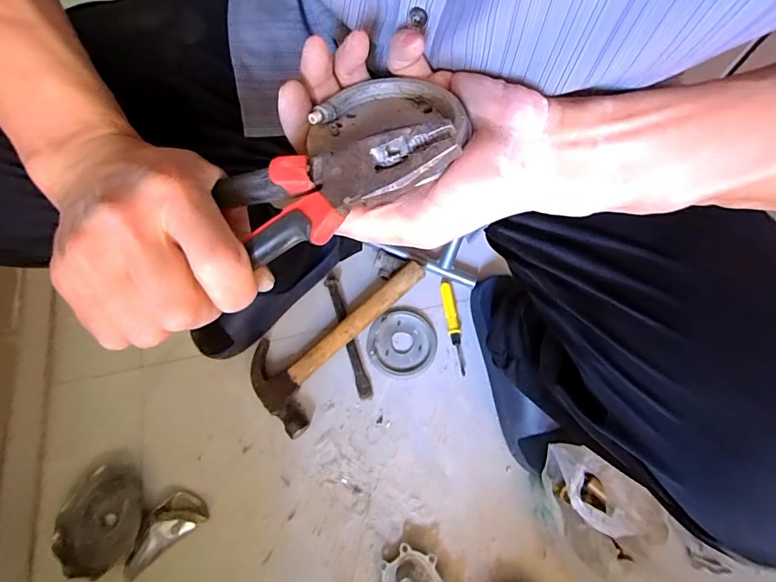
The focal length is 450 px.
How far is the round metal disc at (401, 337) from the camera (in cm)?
66.9
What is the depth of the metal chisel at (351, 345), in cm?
68.3
